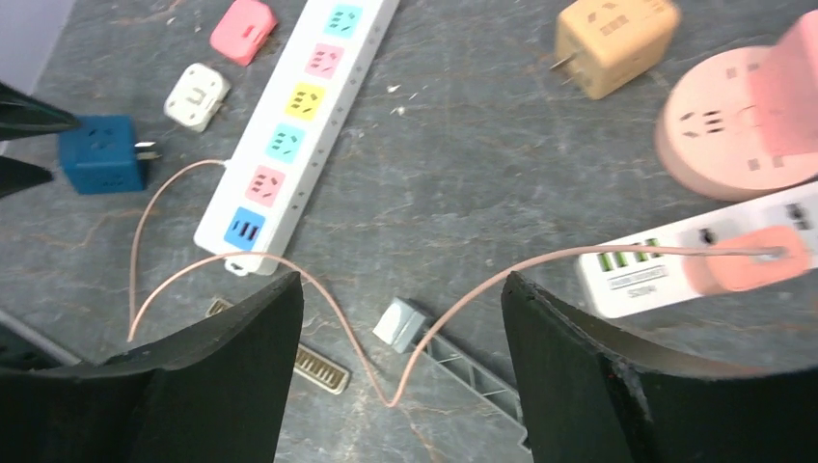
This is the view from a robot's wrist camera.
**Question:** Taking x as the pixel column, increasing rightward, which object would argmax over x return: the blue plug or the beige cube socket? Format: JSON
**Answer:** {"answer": "the beige cube socket"}

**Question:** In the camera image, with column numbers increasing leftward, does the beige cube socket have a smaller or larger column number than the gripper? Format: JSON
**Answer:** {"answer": "smaller"}

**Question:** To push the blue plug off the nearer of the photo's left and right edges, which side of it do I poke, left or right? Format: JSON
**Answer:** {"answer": "right"}

